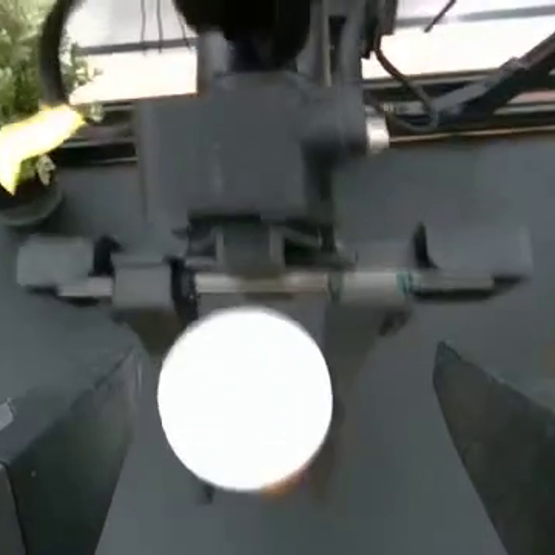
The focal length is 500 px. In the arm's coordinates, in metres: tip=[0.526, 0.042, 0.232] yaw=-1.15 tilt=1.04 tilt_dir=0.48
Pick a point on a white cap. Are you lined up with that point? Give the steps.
White cap: pixel (244, 387)
Going straight down, the gripper lands at: (289, 413)
Gap right in the picture ≈ -0.011 m
Gap up in the picture ≈ 0.007 m
Picture right, in the arm's axes = (cos(yaw), sin(yaw)) = (cos(-1.15), sin(-1.15)) = (0.408, -0.913)
Picture up, in the arm's axes = (-sin(yaw), cos(yaw)) = (0.913, 0.408)
Move = gap right × picture right + gap up × picture up = -0.011 × (0.408, -0.913) + 0.007 × (0.913, 0.408) = (0.002, 0.013) m
New position = tip + move = (0.526, 0.042) + (0.002, 0.013) = (0.528, 0.055) m
Length of the move = √(0.002² + 0.013²) = 0.013 m
Lined up (within 0.02 m)? 0.013 < 0.02, so yes
